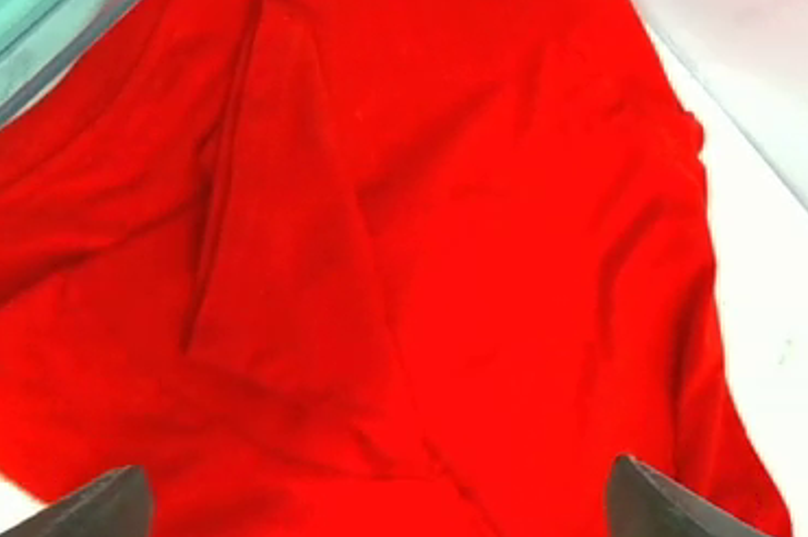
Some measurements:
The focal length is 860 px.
the red cloth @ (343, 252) lateral displacement from the fingertips: left 16mm
the red cloth range from camera: 384mm
